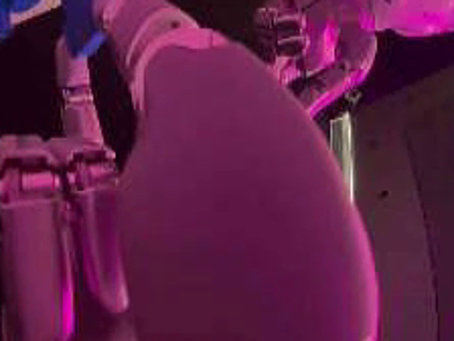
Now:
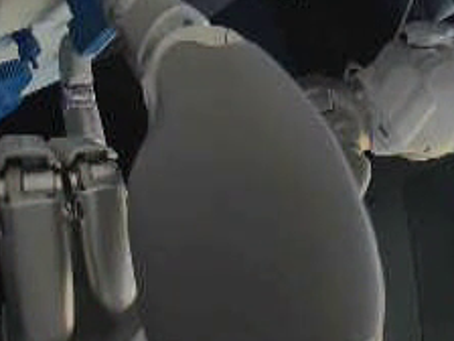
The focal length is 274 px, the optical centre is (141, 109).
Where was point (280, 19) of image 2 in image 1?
out of view
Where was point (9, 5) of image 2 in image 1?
out of view
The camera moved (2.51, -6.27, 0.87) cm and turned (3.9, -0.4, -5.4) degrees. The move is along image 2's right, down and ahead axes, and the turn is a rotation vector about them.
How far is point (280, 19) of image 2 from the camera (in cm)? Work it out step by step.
Same point in image 1: out of view, so can't triangulate
Depth by eye ≈ 207.3 cm
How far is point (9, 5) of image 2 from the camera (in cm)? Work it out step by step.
Same point in image 1: out of view, so can't triangulate
Depth by eye ≈ 10.3 cm
